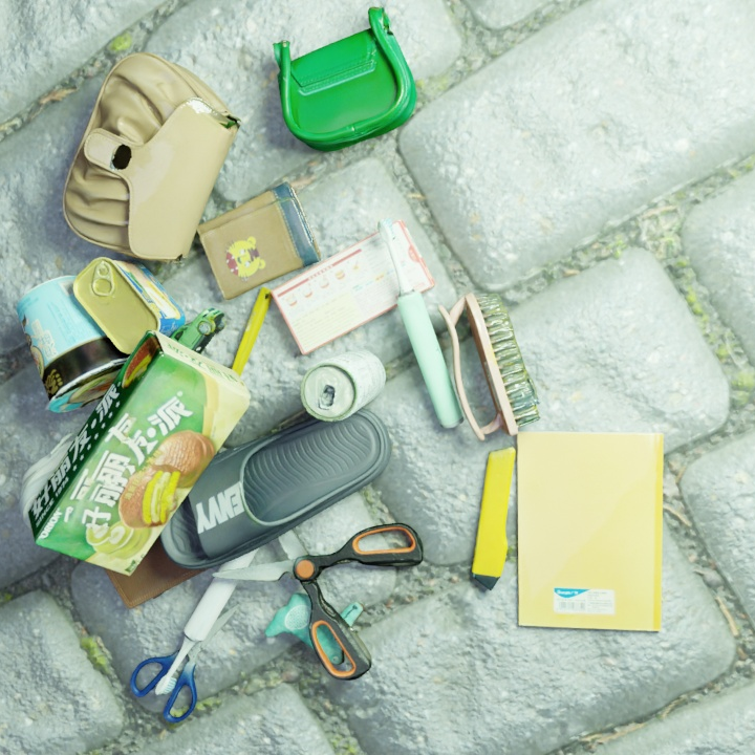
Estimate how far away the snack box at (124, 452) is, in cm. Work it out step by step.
Edges: (200, 353), (61, 553)
Actual size across the line of sight ≈ 24.8 cm
Size in the image = √((200 - 61)² + (553 - 353)²) = 244 px
Focal length ≈ 960 px
Distance = focal length × actual size / size in the image = 960 × 24.8 / 244 = 97.6 cm
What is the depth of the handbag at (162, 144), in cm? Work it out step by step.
Edges: (182, 67), (108, 249)
Actual size across the line of sight ≈ 20.3 cm
Size in the image = √((182 - 108)² + (249 - 67)²) = 196 px
Distance = focal length × actual size / size in the image = 960 × 20.3 / 196 = 99.4 cm
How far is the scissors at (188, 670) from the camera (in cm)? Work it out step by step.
Edges: (131, 675), (238, 609)
Actual size across the line of sight ≈ 14.3 cm
Size in the image = √((238 - 131)² + (675 - 609)²) = 126 px
Distance = focal length × actual size / size in the image = 960 × 14.3 / 126 = 109.0 cm
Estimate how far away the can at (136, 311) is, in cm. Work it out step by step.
Edges: (102, 257), (169, 335)
Actual size across the line of sight ≈ 10.9 cm
Size in the image = √((169 - 102)² + (335 - 257)²) = 103 px
Distance = focal length × actual size / size in the image = 960 × 10.9 / 103 = 101.6 cm
